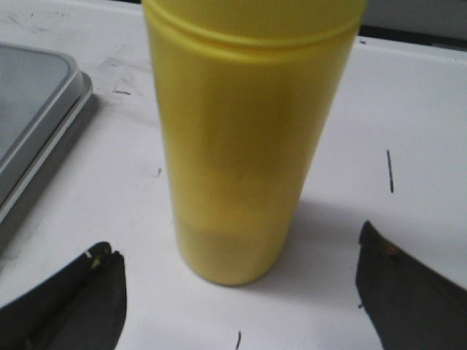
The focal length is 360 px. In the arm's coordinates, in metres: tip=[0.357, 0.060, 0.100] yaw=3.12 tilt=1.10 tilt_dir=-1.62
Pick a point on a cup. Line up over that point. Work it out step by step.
Cup: at (249, 69)
Where the gripper would land: (233, 344)
Gap right in the image ≈ -0.001 m
Gap up in the image ≈ 0.026 m
Image right, in the arm's axes = (cos(yaw), sin(yaw)) = (cos(3.12), sin(3.12)) = (-1.000, 0.022)
Image up, in the arm's axes = (-sin(yaw), cos(yaw)) = (-0.022, -1.000)
Move = gap right × image right + gap up × image up = -0.001 × (-1.000, 0.022) + 0.026 × (-0.022, -1.000) = (0.000, -0.026) m
New position = tip + move = (0.357, 0.060) + (0.000, -0.026) = (0.357, 0.034) m
Length of the move = √(0.000² + (-0.026)²) = 0.026 m
Lined up to begin with (within 0.02 m)? 0.026 ≥ 0.02, so no
